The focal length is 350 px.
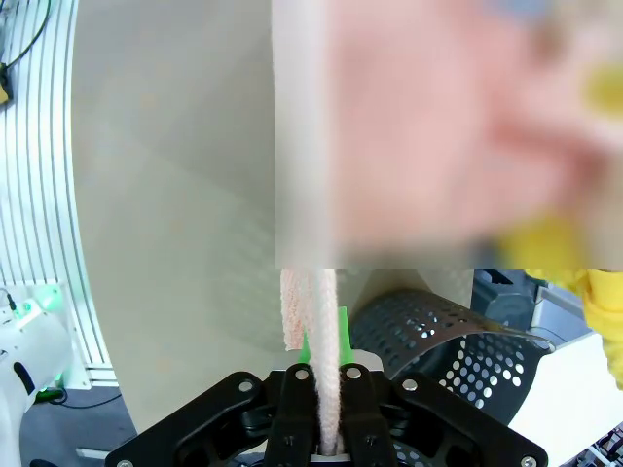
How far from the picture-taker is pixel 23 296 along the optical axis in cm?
53.0

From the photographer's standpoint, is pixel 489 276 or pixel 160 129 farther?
pixel 489 276

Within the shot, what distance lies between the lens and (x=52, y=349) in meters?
0.516

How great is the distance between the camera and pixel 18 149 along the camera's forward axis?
48.6 cm

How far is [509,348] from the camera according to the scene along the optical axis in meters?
0.414

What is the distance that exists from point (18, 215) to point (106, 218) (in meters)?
0.302

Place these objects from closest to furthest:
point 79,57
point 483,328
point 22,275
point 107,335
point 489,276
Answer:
1. point 483,328
2. point 79,57
3. point 107,335
4. point 22,275
5. point 489,276

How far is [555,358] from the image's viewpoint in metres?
0.664

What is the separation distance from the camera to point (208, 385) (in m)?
0.506

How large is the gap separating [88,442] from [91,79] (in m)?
2.011

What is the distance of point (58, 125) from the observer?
496 millimetres

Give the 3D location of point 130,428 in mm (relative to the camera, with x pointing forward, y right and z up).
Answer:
(1498, -957, -990)

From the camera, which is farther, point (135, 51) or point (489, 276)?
point (489, 276)

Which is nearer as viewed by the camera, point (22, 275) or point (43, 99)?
point (43, 99)

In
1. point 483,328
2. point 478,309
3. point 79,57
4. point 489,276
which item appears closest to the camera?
point 483,328

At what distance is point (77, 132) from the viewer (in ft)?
1.279

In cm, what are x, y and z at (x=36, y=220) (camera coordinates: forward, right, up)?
(52.2, -52.3, 3.8)

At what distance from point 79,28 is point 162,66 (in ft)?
0.509

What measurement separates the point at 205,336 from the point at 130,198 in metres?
0.222

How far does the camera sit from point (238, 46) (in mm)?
407

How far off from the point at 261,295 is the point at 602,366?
1.010m

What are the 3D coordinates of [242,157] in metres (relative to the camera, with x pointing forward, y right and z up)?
(0.442, -0.090, 0.107)

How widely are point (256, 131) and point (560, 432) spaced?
1165 millimetres
